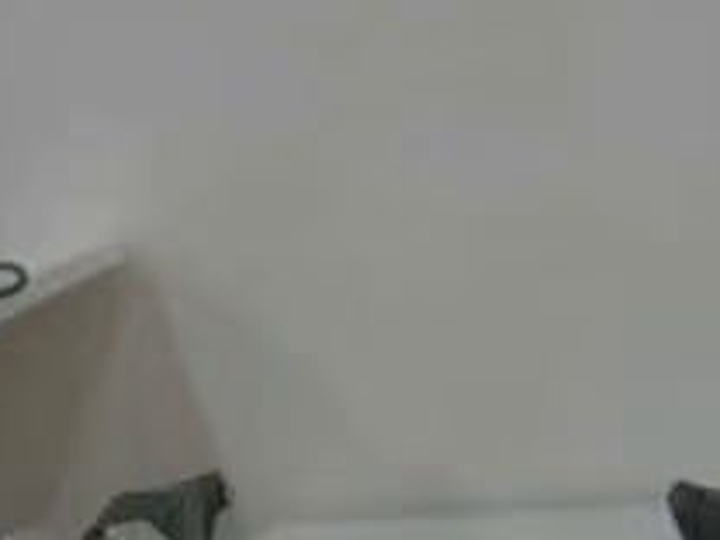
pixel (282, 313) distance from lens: 75.5 cm.
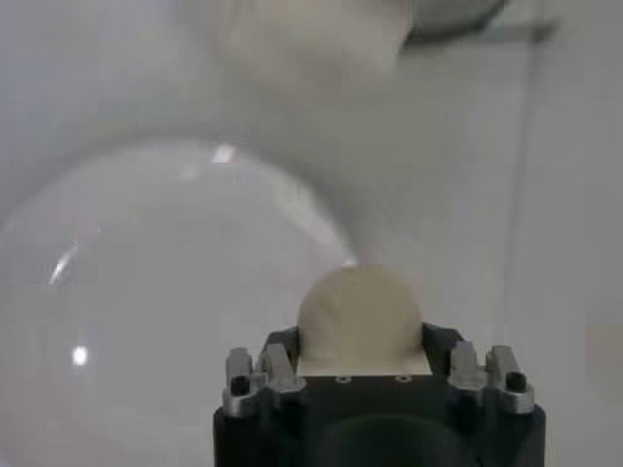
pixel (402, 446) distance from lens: 12.3 cm.
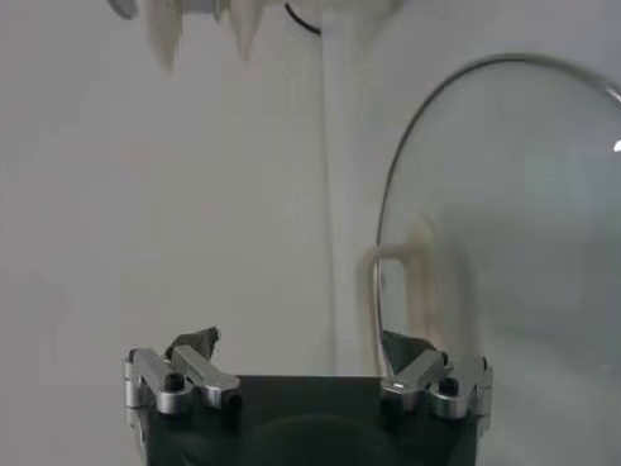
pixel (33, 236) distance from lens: 52.7 cm.
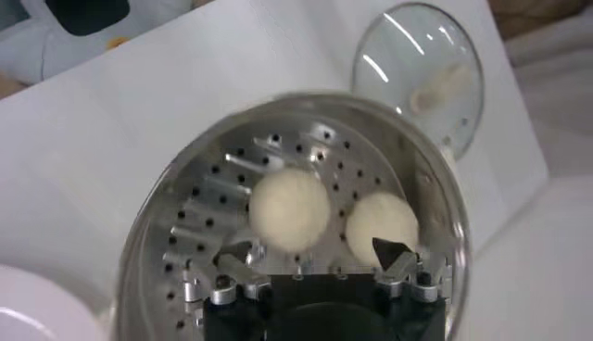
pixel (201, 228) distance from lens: 26.9 cm.
